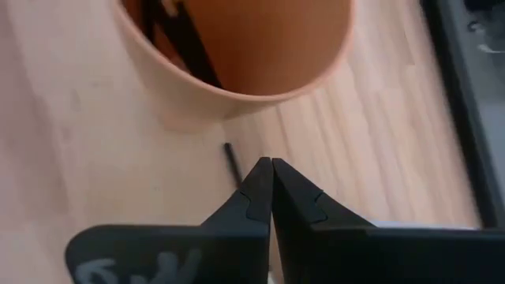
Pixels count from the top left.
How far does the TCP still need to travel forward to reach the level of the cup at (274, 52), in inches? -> 1.3 in
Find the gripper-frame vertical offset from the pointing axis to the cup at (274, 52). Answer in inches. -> 2.1 in up
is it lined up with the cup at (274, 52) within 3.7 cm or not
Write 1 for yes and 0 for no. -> 0
